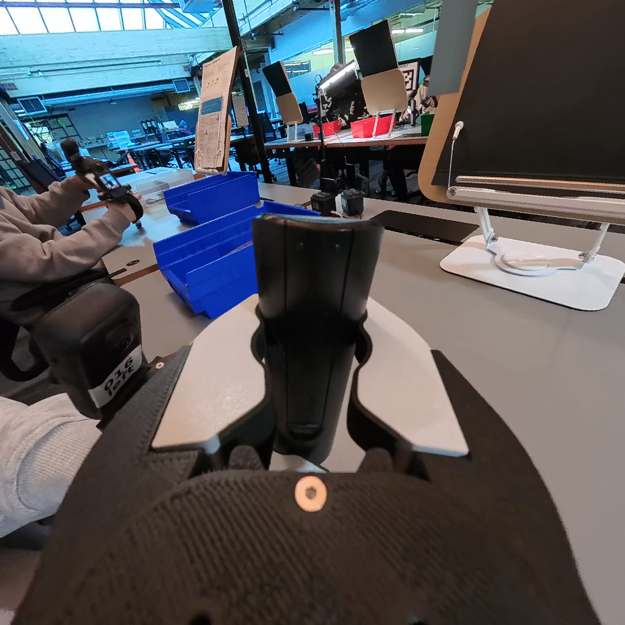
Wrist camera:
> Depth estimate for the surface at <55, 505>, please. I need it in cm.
I'd estimate 21.9 cm.
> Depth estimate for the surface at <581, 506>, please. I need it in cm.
I'd estimate 20.2 cm.
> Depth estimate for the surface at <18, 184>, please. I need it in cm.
I'd estimate 441.2 cm.
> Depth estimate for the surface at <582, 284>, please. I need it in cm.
I'd estimate 38.7 cm.
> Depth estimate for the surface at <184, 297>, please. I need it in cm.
I'd estimate 46.7 cm.
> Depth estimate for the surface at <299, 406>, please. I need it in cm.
I'd estimate 12.6 cm.
